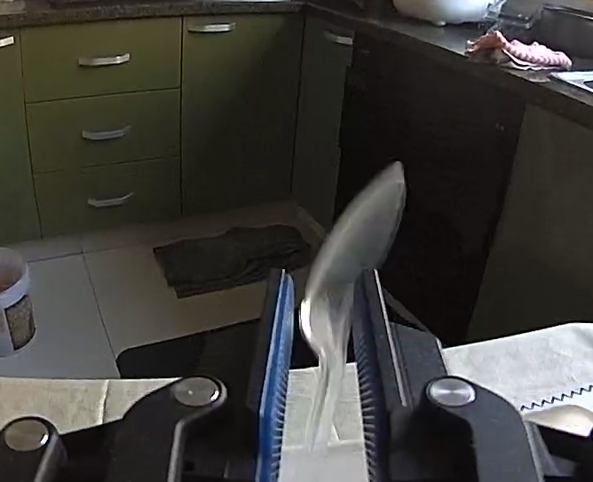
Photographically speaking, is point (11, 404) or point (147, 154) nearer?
point (11, 404)

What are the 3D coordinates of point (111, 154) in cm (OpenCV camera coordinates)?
(-55.6, -24.5, 155.8)

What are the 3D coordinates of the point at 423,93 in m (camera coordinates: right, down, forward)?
(0.291, -0.332, 1.189)

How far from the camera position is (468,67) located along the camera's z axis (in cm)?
103.4

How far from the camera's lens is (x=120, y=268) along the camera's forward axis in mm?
1667

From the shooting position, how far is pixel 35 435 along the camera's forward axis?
67 mm

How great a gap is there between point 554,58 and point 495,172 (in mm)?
277

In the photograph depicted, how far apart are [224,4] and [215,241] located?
2.528ft

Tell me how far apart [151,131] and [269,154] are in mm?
426

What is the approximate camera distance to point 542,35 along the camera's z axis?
1236 mm

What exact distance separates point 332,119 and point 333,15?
12.04 inches

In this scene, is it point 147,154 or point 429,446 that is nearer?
point 429,446

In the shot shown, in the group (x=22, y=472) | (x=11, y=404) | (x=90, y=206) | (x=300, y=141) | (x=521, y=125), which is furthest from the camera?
(x=300, y=141)

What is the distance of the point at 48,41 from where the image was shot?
4.228 ft

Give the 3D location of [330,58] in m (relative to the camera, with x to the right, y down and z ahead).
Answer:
(0.097, -0.525, 1.512)

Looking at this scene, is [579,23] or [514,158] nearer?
[514,158]

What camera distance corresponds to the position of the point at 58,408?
0.34 m

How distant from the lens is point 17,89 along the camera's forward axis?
1.32 metres

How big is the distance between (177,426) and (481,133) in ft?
3.59

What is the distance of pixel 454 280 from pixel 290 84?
0.84 metres

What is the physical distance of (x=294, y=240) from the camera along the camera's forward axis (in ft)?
6.01

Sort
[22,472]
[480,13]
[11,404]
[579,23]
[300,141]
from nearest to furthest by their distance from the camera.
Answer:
[22,472] → [11,404] → [579,23] → [480,13] → [300,141]

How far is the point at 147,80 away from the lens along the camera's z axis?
4.864 feet
